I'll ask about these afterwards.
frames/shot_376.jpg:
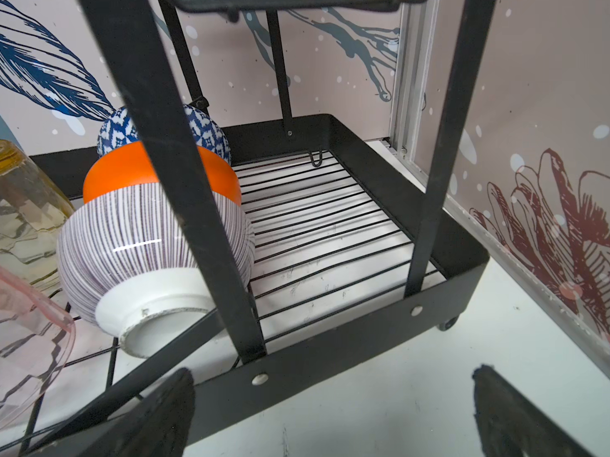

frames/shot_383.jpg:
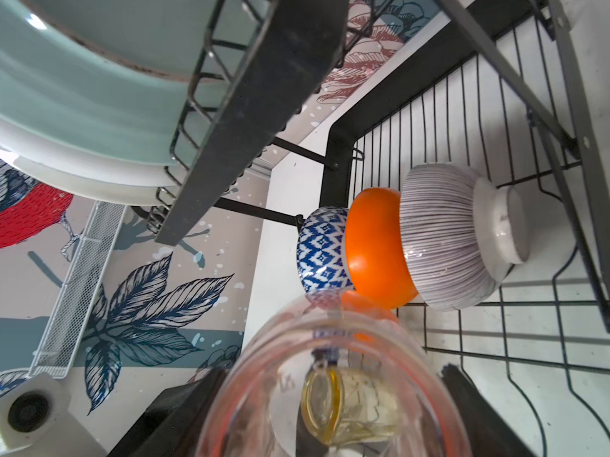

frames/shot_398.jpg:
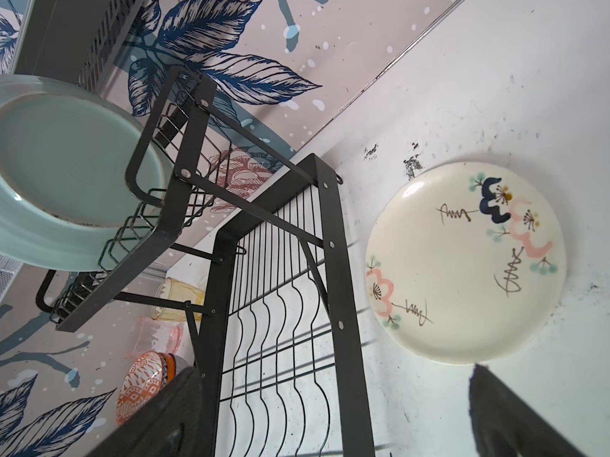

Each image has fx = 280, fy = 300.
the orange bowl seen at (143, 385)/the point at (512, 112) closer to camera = point at (512, 112)
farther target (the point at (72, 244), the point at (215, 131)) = point at (215, 131)
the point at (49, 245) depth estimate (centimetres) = 25.1
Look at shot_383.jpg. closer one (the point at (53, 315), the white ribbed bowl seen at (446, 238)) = white ribbed bowl seen at (446, 238)
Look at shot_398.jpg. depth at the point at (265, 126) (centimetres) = 61.5
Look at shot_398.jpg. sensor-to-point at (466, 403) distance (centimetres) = 23.9
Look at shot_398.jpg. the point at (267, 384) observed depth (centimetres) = 40.6
